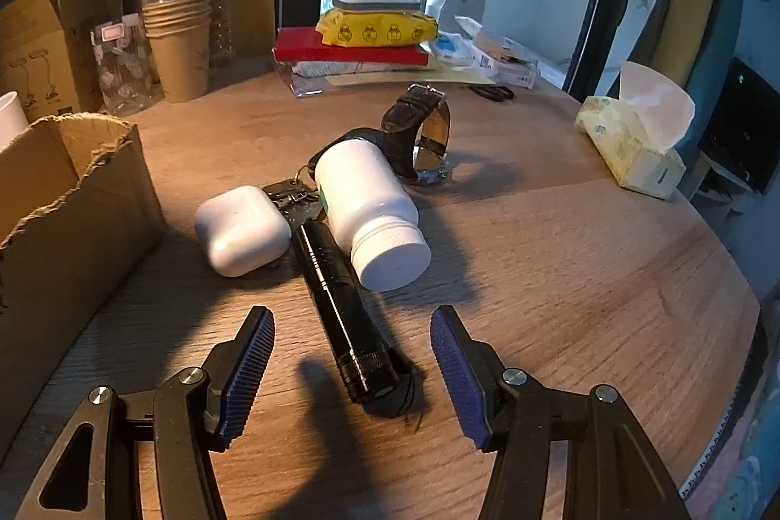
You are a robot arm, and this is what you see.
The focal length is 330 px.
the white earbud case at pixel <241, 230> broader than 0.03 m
Yep

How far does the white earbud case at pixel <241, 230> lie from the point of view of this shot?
About 0.152 m

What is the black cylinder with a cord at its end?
It looks like a small flashlight with a wrist strap.

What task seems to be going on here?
The open gripper seems to be about to pick up one of the small items on the table, perhaps to put it in the cardboard box.

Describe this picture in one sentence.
A two-fingered gripper reaches over a wooden table holding a small pile of everyday items, with a cardboard box to the left and packets and paper cups further back.

